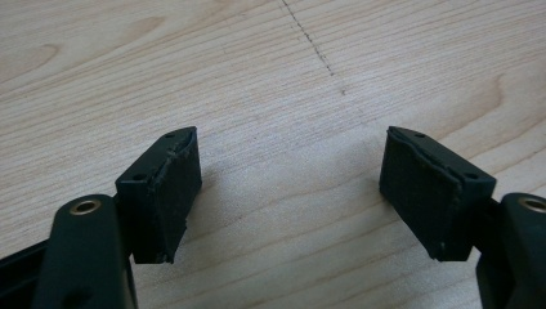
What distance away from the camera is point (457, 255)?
0.070m

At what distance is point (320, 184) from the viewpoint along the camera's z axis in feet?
0.340

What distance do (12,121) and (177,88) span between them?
0.067 metres

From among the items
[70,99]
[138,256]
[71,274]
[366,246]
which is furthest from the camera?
[70,99]

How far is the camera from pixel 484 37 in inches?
5.40

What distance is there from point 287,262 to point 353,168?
42 mm

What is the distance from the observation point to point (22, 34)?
134 millimetres

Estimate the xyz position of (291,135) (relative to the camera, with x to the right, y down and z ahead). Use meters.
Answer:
(0.007, -0.008, 0.112)

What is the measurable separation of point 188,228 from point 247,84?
65 millimetres

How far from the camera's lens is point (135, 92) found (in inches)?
4.72

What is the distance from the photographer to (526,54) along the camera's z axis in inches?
5.22

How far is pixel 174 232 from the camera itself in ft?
0.243

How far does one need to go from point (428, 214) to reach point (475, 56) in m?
0.103

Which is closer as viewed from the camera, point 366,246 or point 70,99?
point 366,246

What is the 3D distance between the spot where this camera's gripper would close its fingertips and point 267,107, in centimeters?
2.6

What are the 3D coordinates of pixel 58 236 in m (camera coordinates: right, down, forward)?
(-0.043, 0.016, 0.056)

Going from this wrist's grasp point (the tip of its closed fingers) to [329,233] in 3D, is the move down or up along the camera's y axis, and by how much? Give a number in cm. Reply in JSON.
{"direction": "down", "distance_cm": 2.5}

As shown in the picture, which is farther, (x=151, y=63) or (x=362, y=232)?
(x=151, y=63)

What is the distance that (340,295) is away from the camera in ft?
0.289

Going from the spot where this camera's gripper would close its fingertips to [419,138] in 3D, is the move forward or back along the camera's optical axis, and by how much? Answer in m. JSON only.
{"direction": "back", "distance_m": 0.030}

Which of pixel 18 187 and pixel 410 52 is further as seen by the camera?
pixel 410 52

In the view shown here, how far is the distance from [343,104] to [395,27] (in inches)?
2.24

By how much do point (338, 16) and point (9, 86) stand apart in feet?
0.507

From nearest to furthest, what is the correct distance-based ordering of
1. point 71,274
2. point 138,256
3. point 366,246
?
point 71,274 → point 138,256 → point 366,246

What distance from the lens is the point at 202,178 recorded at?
0.342 ft

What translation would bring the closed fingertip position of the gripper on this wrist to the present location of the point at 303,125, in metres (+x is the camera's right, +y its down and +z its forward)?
(0.002, -0.014, 0.002)

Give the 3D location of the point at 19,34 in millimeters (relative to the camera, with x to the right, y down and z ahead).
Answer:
(-122, -58, 134)
